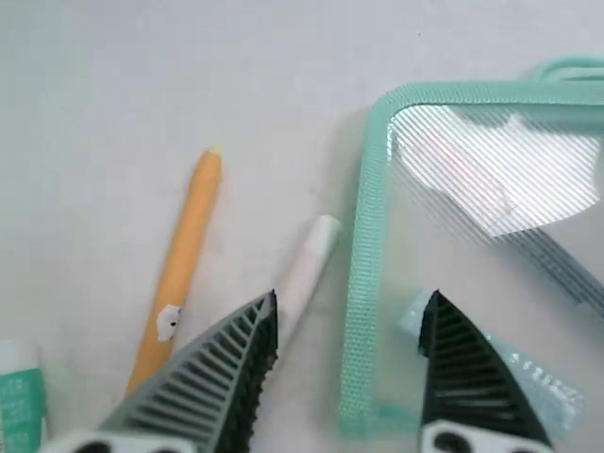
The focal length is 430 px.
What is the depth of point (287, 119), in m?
0.195
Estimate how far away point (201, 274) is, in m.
0.179
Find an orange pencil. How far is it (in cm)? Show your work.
Pixel: (154, 349)
Endpoints: (163, 267), (192, 276)
Span in the image = sqrt((192 - 163)**2 + (276 - 267)**2) = 30 px
Actual span ~ 1.2 cm
Distance = focal length * actual span / span in the image = 430 * 1.2 / 30 = 17.2 cm
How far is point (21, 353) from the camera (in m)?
0.167
